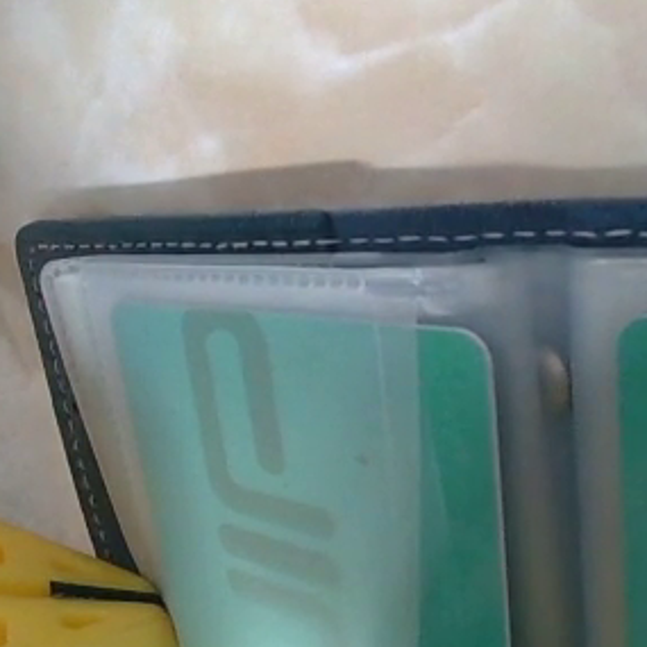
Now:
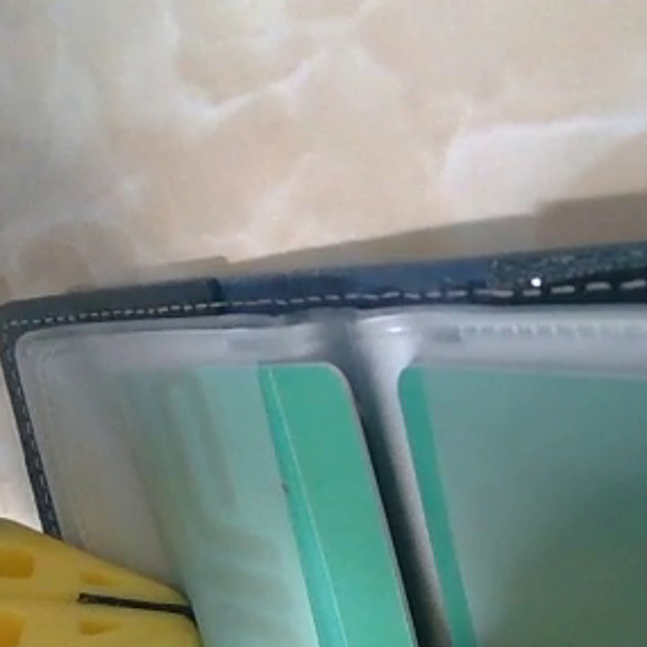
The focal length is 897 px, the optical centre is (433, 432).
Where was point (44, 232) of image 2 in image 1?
[74, 194]
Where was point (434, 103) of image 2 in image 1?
out of view
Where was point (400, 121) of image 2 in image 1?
[610, 80]
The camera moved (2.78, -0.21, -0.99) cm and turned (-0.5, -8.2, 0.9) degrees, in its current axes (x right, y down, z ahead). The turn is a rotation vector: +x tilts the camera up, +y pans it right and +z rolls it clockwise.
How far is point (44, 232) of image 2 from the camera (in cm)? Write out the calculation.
In image 1: (74, 194)
Lens distortion: small
Corrected for the turn = (74, 194) rotated by (0.5, 8.2, -0.9) degrees = (212, 201)
Shift in x = 212 - 44 = 168 px
Pixels from centre = 212 - 433 = -221 px
Depth = (focal length · move right - pixels from centre · move ahead) / shift = (897 · 2.78 - (-221) · (-0.99)) / 168 = (2493.66 - 218.79) / 168 = 2274.87 / 168 = 13.5 cm
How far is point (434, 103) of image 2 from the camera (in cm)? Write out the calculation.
In image 1: out of view, so can't triangulate
Estimated depth ≈ 7.8 cm
